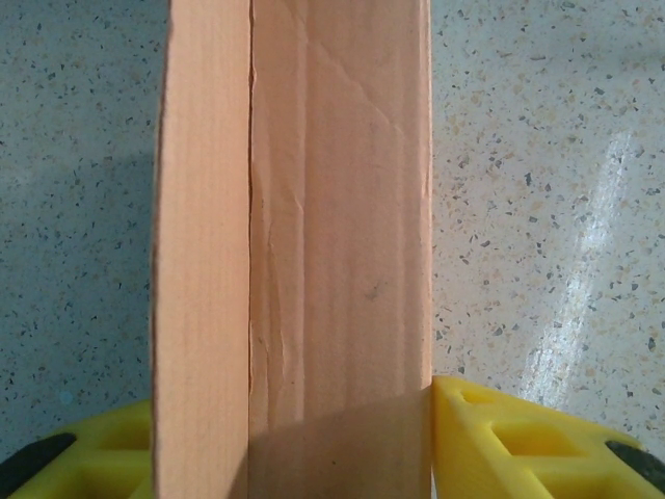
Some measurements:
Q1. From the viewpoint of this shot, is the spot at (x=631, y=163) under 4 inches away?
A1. No.

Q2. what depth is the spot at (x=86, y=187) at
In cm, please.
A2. 20.6 centimeters.

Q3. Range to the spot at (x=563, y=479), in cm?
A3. 5.7 centimeters.

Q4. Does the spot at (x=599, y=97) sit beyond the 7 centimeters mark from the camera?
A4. Yes.

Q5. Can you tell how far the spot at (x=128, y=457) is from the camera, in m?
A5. 0.059 meters.

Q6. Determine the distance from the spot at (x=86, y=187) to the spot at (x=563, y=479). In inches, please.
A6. 9.0 inches.

